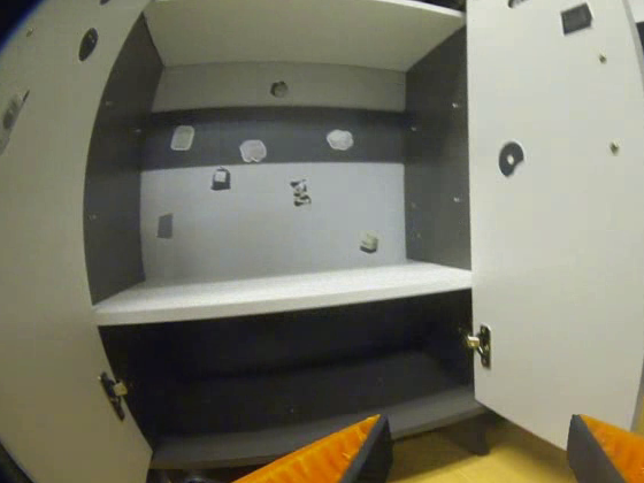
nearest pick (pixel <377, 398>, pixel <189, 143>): pixel <377, 398>
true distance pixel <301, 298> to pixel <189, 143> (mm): 421
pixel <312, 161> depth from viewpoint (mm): 664
